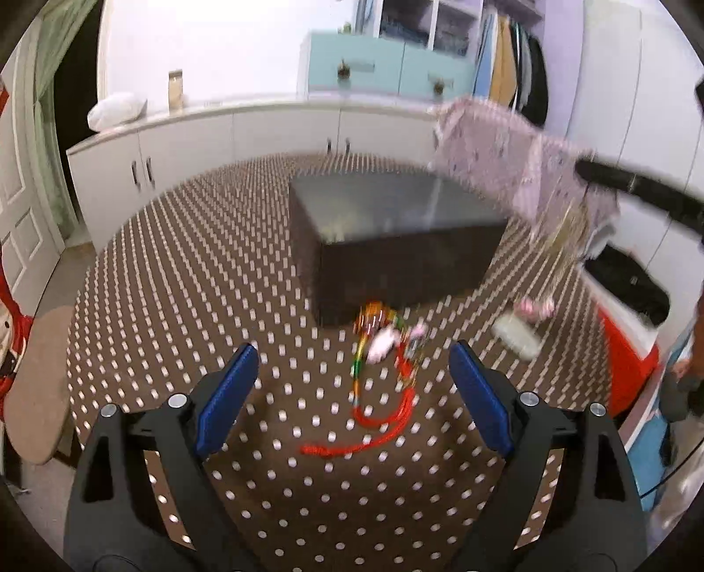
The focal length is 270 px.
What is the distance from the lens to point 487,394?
75mm

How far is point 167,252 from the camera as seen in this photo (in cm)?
20.9

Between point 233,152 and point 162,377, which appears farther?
point 233,152

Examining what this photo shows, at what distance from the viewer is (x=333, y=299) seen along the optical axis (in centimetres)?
15.1

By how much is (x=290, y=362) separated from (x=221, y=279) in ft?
0.298

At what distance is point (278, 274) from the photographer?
0.203 meters

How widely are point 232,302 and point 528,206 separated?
81.9cm

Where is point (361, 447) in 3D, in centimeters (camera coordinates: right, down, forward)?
(0.3, 8.5, 11.2)

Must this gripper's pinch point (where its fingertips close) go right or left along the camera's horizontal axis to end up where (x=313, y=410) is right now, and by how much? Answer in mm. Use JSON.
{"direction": "left", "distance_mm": 21}

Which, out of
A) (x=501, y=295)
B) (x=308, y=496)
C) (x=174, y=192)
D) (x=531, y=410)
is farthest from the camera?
(x=174, y=192)

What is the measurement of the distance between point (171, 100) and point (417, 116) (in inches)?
42.30

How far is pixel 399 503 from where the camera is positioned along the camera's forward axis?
9.0cm

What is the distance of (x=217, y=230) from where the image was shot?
0.792ft

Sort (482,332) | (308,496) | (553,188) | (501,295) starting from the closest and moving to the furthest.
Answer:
(308,496), (482,332), (501,295), (553,188)

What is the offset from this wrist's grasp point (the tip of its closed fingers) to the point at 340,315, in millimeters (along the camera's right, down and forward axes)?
(-8, -9, 32)

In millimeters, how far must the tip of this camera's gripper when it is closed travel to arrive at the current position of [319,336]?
39

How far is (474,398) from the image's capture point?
0.084 m

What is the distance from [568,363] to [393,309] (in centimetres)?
15.2

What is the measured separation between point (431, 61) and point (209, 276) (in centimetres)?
117.2

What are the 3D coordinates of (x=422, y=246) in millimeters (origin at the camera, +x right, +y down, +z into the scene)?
(38, -15, 150)

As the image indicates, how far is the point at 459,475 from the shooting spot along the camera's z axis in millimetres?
100

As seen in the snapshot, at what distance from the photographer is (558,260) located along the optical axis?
267 millimetres

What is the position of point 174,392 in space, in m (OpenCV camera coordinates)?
(-0.100, 0.067, 0.117)

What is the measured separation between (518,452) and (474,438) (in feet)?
0.281

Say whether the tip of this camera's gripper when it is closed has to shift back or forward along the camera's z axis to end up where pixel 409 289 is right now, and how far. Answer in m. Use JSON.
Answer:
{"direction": "forward", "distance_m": 0.040}

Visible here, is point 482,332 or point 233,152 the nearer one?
point 482,332
